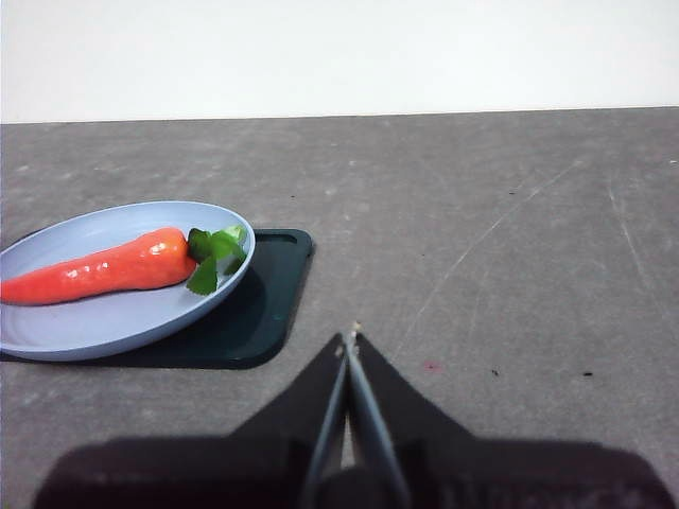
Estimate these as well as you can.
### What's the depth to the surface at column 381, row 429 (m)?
0.083

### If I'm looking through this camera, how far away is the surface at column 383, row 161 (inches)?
22.7

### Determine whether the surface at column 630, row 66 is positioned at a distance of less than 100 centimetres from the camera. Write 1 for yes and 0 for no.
1

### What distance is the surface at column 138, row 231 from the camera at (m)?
0.416

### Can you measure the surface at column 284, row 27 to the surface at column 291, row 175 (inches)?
10.4

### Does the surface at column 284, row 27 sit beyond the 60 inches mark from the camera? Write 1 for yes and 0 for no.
0

